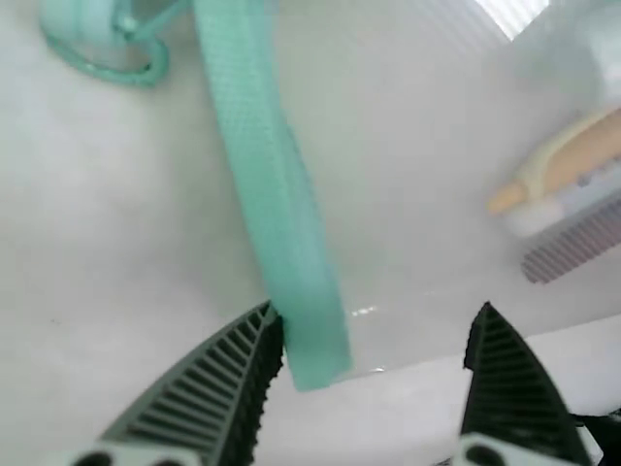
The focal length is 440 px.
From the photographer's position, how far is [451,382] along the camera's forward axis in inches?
8.42

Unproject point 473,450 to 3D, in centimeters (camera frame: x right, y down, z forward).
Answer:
(2.7, 3.6, 7.4)

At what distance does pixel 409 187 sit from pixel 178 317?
93 millimetres

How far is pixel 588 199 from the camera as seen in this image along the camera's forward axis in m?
0.16

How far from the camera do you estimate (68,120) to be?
0.367ft

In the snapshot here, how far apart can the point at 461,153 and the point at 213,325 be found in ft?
0.35

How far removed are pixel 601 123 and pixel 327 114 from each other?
0.293 ft

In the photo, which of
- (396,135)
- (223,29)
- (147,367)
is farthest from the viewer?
(147,367)

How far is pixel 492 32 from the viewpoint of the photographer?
0.12 metres

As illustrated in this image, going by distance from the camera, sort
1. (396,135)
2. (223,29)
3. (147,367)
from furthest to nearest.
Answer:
(147,367) > (396,135) > (223,29)

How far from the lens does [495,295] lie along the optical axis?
0.595ft

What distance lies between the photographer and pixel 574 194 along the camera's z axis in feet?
0.51

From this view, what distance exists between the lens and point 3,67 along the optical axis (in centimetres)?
10.2

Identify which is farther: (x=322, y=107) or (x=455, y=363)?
(x=455, y=363)

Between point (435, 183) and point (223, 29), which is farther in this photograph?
point (435, 183)

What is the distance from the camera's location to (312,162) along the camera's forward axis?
132 millimetres

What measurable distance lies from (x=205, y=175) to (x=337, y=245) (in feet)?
0.17

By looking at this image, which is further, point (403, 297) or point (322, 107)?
point (403, 297)

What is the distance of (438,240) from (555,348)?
0.10 metres

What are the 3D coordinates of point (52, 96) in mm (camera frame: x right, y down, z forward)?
(-63, -34, 108)

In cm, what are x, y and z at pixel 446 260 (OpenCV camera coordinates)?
(5.1, 1.0, 16.5)

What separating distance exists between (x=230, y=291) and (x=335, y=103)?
0.244 feet

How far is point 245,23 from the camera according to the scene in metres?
0.10
